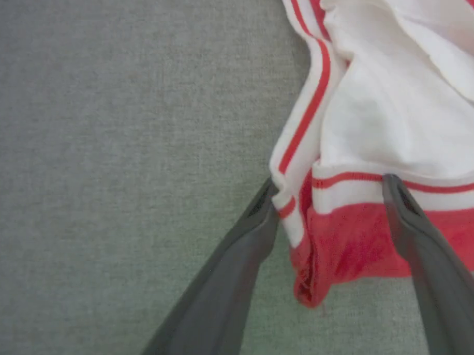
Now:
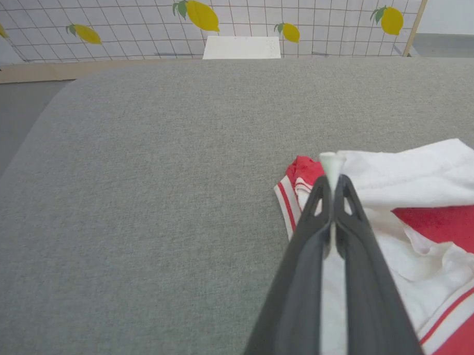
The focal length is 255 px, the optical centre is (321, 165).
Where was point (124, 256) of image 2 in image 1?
[54, 37]
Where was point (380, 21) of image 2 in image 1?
out of view
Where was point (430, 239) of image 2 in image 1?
out of view
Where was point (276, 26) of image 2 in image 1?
out of view
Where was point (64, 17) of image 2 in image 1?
out of view
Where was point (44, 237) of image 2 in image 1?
out of view
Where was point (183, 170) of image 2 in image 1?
out of view
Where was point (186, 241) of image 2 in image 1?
[138, 22]
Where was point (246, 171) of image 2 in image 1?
out of view
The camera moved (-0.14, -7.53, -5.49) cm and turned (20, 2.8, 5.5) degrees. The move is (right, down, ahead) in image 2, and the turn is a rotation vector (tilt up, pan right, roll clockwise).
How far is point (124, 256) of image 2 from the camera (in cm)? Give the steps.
Match in image 1: (54, 37)
Lens distortion: too large to triangulate
Estimated depth ≈ 18.5 cm
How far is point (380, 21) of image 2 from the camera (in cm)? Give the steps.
Match in image 1: out of view, so can't triangulate
Estimated depth ≈ 76.5 cm
